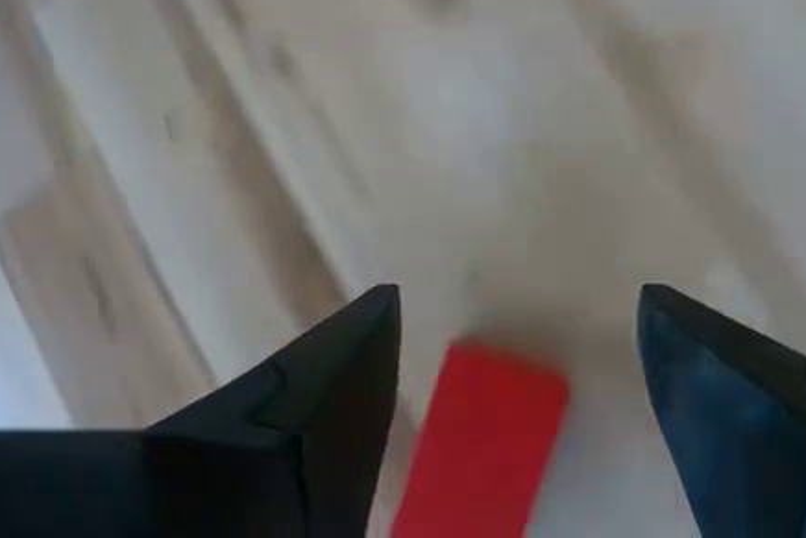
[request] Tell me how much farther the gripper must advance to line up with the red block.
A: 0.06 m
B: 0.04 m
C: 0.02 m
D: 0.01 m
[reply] C: 0.02 m
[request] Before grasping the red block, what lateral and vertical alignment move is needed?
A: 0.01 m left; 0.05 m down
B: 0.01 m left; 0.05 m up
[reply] A: 0.01 m left; 0.05 m down
